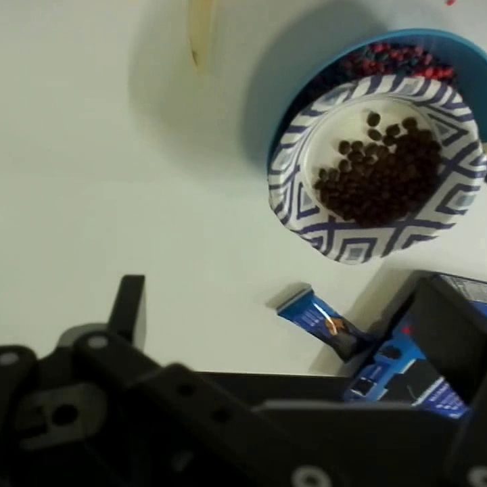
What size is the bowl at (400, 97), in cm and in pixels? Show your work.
Actual size ~ 15.9 cm
Edge pixels: (270, 198), (478, 135)
Apparent size = sqrt((478 - 270)**2 + (198 - 135)**2) = 217 px
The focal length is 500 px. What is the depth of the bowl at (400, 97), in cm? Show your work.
Depth = focal length * actual size / apparent size = 500 * 15.9 / 217 = 36.6 cm
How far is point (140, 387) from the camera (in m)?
0.09
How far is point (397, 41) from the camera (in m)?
0.37
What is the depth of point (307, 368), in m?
0.65
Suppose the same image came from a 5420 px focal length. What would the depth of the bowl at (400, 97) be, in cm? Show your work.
Depth = focal length * actual size / apparent size = 5420 * 15.9 / 217 = 397.1 cm
